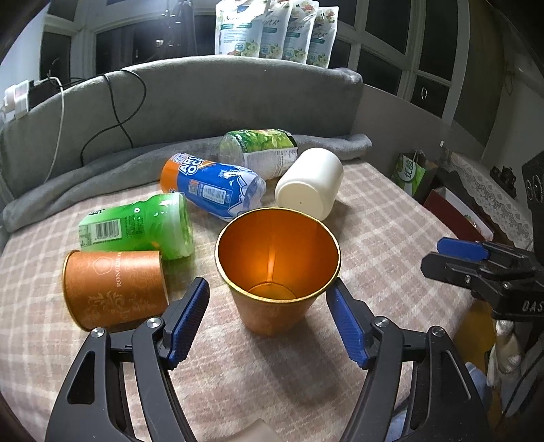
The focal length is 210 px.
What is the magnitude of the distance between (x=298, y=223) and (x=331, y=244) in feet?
0.10

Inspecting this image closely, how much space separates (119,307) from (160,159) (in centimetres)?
24.4

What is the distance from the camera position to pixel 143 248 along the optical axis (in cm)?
16.0

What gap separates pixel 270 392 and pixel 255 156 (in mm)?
251

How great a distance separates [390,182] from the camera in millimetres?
376

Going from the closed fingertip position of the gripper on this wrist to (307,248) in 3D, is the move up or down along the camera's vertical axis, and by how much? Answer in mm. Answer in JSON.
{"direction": "up", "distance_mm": 20}

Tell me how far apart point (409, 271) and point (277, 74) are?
14.78 inches

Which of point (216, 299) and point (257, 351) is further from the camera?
point (216, 299)

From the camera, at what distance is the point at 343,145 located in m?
0.40

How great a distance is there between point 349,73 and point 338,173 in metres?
0.32

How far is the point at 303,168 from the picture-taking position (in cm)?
23.4

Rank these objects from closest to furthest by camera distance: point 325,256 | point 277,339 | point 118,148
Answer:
point 325,256 → point 277,339 → point 118,148

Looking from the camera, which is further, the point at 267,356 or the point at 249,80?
the point at 249,80

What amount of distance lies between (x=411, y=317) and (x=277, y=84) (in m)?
0.41

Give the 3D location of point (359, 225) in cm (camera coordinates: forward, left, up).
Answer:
(27.2, -12.7, 0.1)

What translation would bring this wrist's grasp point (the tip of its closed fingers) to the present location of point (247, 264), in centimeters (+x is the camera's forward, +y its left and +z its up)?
(2.1, 1.5, 0.7)

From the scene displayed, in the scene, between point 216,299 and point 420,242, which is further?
point 420,242

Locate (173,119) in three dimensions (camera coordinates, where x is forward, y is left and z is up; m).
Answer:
(0.289, 0.157, 0.177)

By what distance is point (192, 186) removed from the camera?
223mm

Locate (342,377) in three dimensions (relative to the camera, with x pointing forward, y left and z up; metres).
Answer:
(0.128, -0.060, -0.122)

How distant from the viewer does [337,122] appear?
0.42 metres

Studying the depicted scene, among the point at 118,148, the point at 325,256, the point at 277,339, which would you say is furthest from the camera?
the point at 118,148

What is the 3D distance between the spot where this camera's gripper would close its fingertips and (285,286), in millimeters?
48

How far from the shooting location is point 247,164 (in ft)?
0.83

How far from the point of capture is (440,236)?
268 millimetres

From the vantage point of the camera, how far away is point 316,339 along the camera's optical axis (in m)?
0.15

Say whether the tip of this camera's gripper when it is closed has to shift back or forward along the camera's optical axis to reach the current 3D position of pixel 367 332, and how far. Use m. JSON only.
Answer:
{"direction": "back", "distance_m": 0.063}
